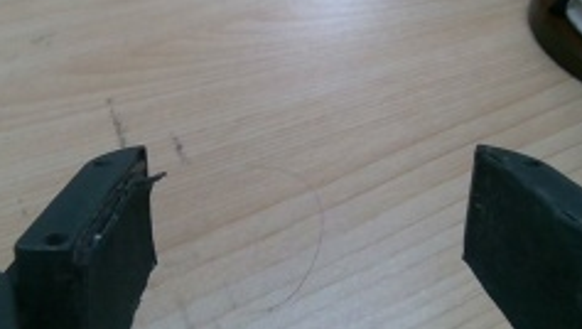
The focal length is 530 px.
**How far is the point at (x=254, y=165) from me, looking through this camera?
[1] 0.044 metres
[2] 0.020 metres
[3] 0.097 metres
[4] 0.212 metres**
[4]

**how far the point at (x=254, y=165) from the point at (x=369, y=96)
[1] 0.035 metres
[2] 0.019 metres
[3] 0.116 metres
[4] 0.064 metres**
[4]

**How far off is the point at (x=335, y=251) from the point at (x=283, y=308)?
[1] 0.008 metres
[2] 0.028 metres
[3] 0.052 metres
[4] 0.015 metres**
[2]

